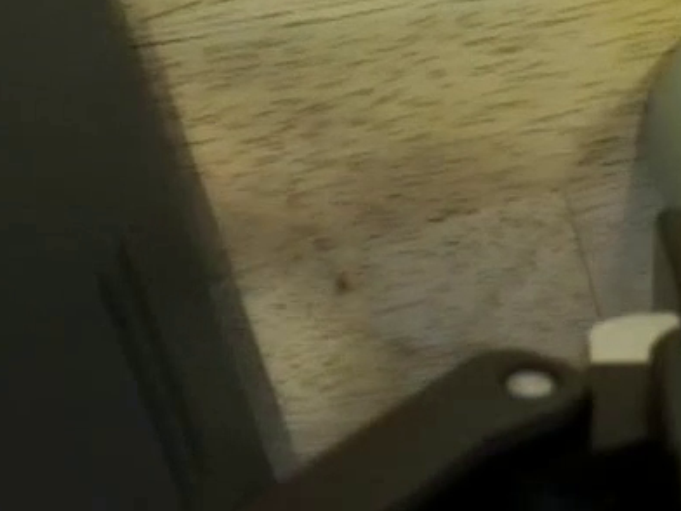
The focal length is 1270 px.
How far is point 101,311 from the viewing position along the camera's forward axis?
0.232 meters

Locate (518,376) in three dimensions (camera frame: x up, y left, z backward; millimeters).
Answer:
(-11, -17, -121)

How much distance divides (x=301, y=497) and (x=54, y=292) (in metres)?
0.118

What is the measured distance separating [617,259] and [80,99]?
5.32 inches

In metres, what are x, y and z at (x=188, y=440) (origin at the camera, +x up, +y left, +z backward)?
(-0.036, 0.029, -0.261)

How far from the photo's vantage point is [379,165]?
0.996 ft

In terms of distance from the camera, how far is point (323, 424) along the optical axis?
335 mm

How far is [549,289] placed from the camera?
31.3 centimetres

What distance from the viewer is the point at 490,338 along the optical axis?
0.320m

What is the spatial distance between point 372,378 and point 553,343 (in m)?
0.047

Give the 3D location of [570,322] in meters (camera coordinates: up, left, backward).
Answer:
(-0.017, -0.058, -0.316)

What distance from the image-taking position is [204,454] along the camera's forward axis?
269 millimetres

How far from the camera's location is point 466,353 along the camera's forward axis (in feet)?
1.057

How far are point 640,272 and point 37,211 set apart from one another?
0.504 ft

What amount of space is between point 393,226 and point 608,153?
2.16 inches

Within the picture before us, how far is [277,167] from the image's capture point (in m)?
0.306

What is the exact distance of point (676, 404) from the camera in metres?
0.113
